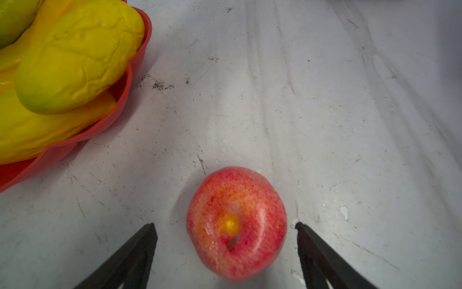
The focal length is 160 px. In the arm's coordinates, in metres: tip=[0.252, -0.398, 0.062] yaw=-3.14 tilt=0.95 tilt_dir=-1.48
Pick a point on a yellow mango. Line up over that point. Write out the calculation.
Yellow mango: at (77, 60)
Going straight down, the gripper lands at: (226, 236)
Error right in the picture ~ -0.102 m
Error up in the picture ~ 0.104 m
Picture right, in the arm's axes = (cos(yaw), sin(yaw)) = (cos(-3.14), sin(-3.14)) = (-1.000, -0.002)
Picture up, in the arm's axes = (-sin(yaw), cos(yaw)) = (0.002, -1.000)
Move = error right * picture right + error up * picture up = -0.102 * (-1.000, -0.002) + 0.104 * (0.002, -1.000) = (0.102, -0.104) m
Goal = tip + move = (0.252, -0.398) + (0.102, -0.104) = (0.354, -0.502) m
Distance to move = sqrt(0.102**2 + (-0.104)**2) = 0.146 m
Lined up before the move (within 0.02 m)? 0.146 >= 0.02, so no
